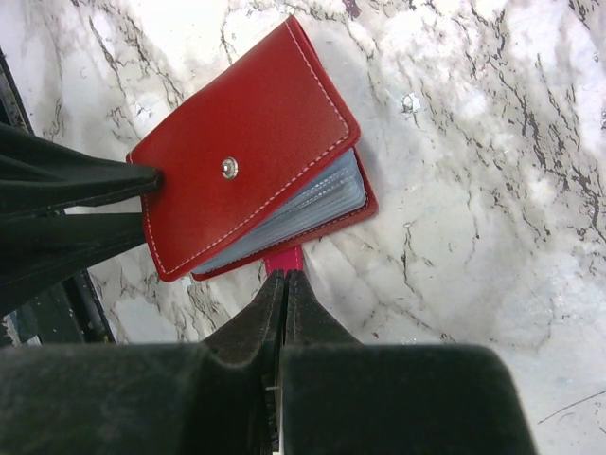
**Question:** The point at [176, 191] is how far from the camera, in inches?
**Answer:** about 6.3 in

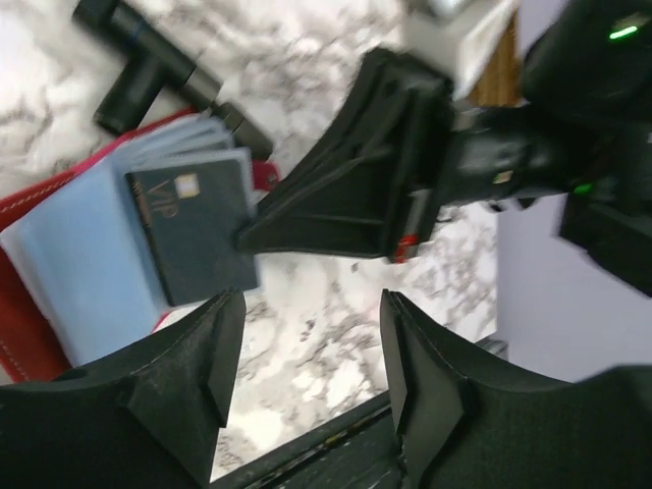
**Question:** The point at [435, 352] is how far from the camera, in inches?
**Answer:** about 3.4 in

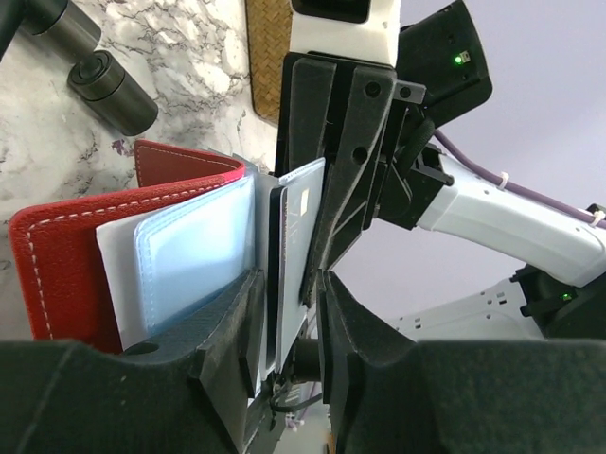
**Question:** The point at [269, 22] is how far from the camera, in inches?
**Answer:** about 17.0 in

